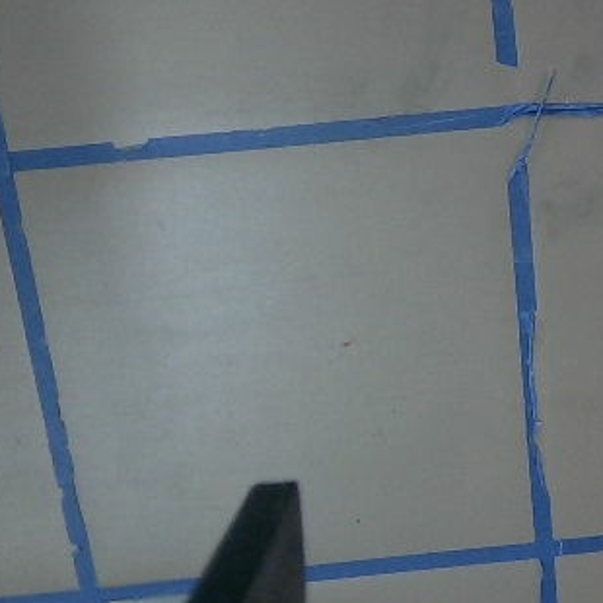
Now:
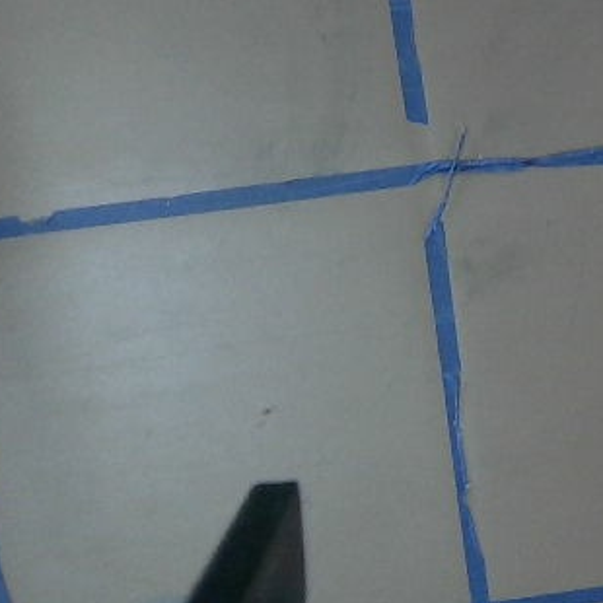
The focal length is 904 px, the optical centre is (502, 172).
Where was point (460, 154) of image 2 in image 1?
[547, 97]
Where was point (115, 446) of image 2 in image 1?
[196, 374]
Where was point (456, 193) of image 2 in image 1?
[541, 136]
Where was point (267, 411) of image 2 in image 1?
[346, 344]
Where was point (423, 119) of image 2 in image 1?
[512, 62]
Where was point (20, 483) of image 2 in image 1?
[100, 408]
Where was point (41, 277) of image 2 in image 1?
[133, 204]
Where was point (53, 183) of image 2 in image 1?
[150, 112]
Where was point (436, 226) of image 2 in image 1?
[520, 168]
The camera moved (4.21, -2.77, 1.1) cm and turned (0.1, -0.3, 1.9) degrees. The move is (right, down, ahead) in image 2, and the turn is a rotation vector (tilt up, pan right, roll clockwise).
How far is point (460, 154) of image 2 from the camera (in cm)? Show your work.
In image 1: (547, 97)
Lens distortion: small
Without the rotation = (547, 97) rotated by (-0.1, 0.3, -1.9) degrees = (549, 97)
Parallax in x = 549 - 460 = 89 px
Pixels from centre = 549 - 502 = 47 px
Depth = (focal length · move right - pixels from centre · move ahead) / parallax = (904 · 4.21 - 47 · 1.1) / 89 = (3805.84 - 51.7) / 89 = 3754.14 / 89 = 42.2 cm
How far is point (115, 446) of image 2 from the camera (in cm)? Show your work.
In image 1: (196, 374)
Lens distortion: small
Without the rotation = (196, 374) rotated by (-0.1, 0.3, -1.9) degrees = (208, 385)
Parallax in x = 208 - 115 = 93 px
Pixels from centre = 208 - 502 = -294 px
Depth = (focal length · move right - pixels from centre · move ahead) / parallax = (904 · 4.21 - (-294) · 1.1) / 93 = (3805.84 - (-323.4)) / 93 = 4129.24 / 93 = 44.4 cm
